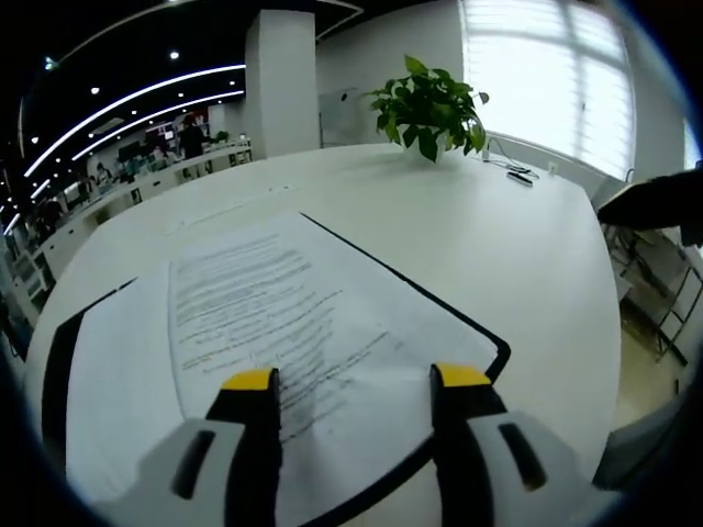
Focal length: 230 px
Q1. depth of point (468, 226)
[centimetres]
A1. Roughly 29.2 centimetres

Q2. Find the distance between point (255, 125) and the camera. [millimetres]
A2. Roughly 2218 millimetres

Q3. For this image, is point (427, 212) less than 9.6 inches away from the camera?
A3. No

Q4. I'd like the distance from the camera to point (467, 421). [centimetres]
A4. Roughly 5.5 centimetres

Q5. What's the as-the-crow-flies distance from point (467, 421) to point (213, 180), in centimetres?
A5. Roughly 84.6 centimetres

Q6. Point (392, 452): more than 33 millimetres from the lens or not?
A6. Yes

